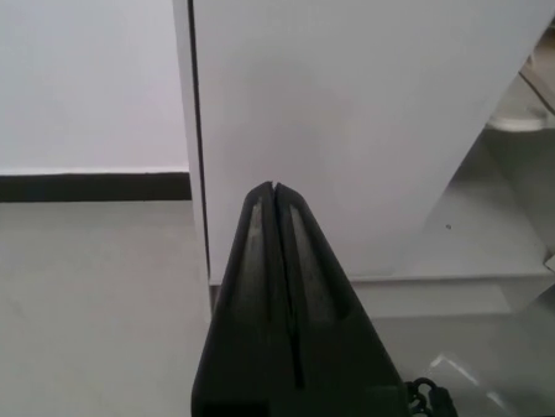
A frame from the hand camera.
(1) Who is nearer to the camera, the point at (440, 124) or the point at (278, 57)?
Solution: The point at (278, 57)
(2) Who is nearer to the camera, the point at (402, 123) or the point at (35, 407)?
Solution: The point at (402, 123)
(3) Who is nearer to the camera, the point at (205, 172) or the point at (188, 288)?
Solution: The point at (205, 172)
